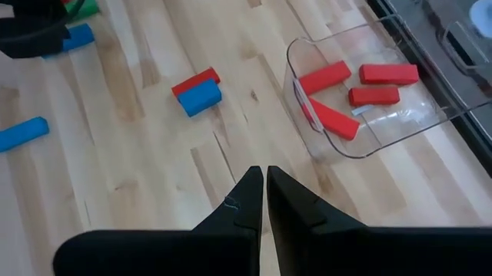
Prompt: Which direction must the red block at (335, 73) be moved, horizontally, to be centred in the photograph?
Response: left

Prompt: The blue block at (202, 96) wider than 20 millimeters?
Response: yes

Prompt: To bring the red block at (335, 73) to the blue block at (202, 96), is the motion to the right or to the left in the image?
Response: left

